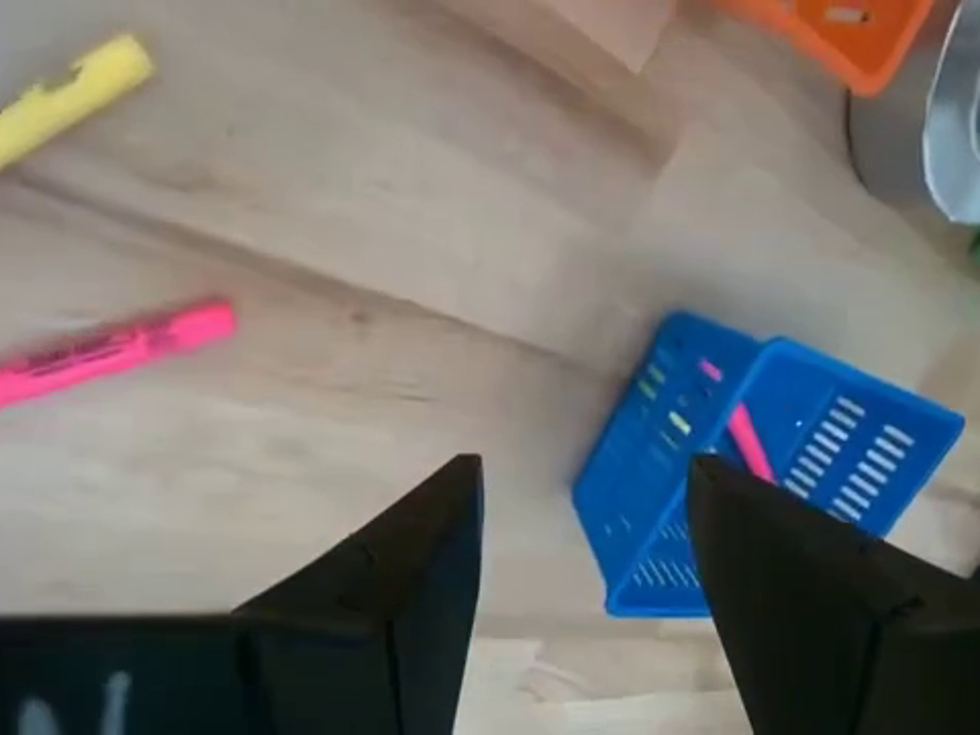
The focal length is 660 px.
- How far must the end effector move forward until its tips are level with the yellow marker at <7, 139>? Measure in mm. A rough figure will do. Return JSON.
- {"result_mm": 48}
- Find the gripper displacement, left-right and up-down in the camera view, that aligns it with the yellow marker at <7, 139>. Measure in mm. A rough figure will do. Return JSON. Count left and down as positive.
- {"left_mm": 119, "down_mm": -55}
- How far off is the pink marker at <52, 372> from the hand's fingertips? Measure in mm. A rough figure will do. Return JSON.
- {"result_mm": 140}
